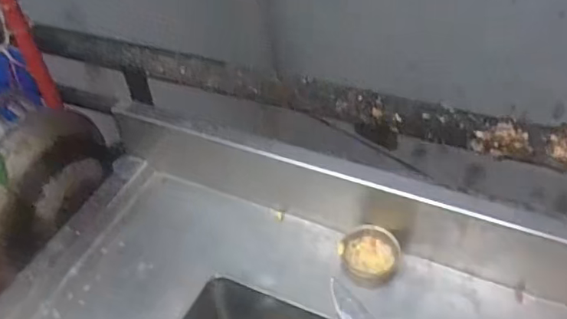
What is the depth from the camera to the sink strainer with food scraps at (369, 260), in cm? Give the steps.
Edges: (370, 224), (370, 288)
Real span across the line of sight ≈ 8.1 cm
Span in the image = 288 - 224 = 64 px
Focal length ≈ 550 px
Depth = focal length * real span / span in the image = 550 * 8.1 / 64 = 69.6 cm
